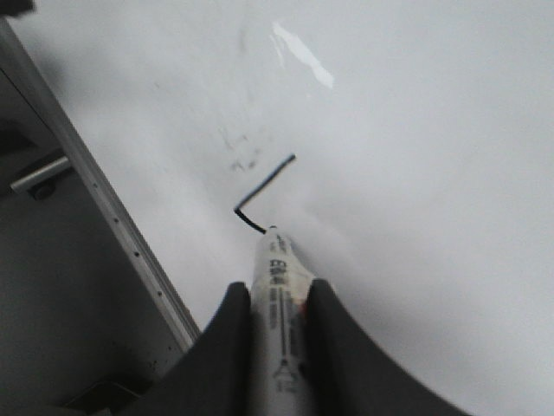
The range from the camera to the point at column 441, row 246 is 18 cm.
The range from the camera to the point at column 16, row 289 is 123 cm.
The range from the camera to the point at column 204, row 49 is 25 cm.
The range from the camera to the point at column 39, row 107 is 35 cm.
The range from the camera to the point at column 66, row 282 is 121 cm.
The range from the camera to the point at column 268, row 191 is 23 cm.
